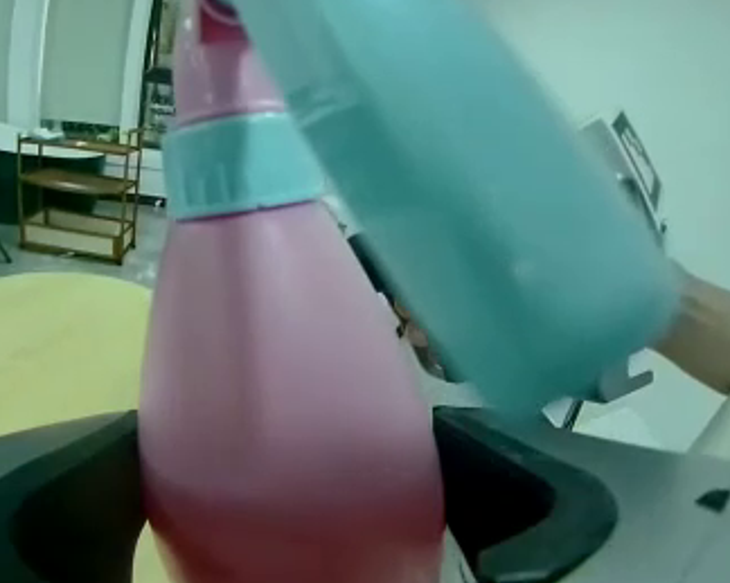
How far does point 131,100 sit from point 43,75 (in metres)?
0.774

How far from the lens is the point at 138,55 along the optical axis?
5.873ft

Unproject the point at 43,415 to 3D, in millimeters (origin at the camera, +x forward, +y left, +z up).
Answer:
(279, 360, -160)

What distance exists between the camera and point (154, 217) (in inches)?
84.94

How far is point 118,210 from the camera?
1.939 m

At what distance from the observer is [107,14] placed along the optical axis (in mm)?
1536

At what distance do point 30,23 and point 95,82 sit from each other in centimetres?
68.5

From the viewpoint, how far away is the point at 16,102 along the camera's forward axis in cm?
143.4

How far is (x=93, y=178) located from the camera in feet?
4.647

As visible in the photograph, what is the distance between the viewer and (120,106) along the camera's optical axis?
1.970 meters

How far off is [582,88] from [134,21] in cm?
331.6

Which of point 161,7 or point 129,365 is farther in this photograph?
point 161,7

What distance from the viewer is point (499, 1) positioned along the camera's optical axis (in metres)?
1.987

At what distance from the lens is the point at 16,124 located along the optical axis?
1506mm

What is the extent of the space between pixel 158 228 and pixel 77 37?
65.96 inches

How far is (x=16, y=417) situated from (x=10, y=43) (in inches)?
116.52

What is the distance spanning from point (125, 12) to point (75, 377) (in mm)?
2849

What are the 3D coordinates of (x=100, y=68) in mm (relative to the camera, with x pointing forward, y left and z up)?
(1733, 1947, 1688)

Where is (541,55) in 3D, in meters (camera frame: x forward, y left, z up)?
(2.054, -1.357, 1.639)
